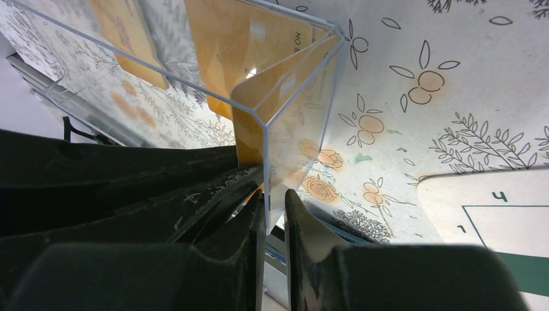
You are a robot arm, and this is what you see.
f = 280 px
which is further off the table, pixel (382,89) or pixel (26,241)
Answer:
pixel (26,241)
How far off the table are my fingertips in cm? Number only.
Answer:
4.6
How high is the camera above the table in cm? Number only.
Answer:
10.9
